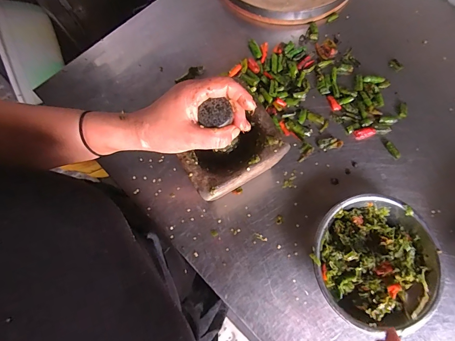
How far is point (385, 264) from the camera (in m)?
0.430
